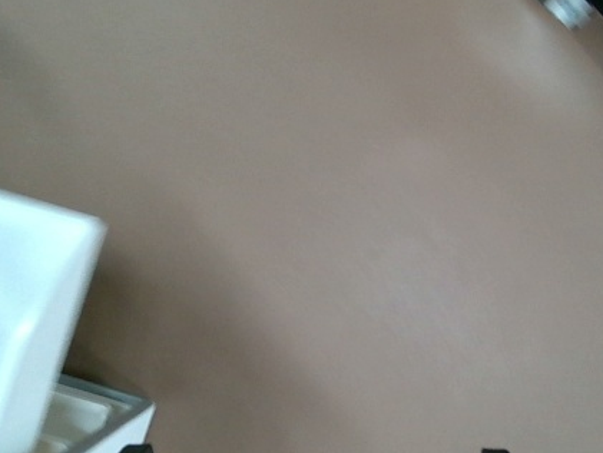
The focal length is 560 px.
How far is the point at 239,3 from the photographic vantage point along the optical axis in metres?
0.58

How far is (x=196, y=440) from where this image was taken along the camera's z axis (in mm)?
538

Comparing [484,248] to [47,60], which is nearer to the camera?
[484,248]

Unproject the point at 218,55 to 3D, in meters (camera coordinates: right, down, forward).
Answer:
(-0.081, -0.170, 0.575)

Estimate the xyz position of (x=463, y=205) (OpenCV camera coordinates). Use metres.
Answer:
(0.163, -0.021, 0.546)

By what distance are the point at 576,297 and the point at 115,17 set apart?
21.31 inches

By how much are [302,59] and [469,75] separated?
0.17 m

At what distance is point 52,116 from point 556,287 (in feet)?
1.74

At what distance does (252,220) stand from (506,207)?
254 mm

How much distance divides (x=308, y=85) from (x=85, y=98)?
22.1 cm

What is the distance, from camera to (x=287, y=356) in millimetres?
541

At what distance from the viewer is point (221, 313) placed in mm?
549

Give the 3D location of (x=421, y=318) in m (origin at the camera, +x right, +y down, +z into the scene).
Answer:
(0.119, 0.092, 0.537)

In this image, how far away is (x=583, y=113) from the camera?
21.57 inches

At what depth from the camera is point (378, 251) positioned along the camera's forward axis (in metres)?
0.55

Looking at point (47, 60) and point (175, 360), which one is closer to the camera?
point (175, 360)

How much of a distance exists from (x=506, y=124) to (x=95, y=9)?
42.8 centimetres

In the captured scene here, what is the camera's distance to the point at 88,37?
585 millimetres

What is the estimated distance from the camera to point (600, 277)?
0.53m

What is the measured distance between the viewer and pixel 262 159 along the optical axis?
562 mm
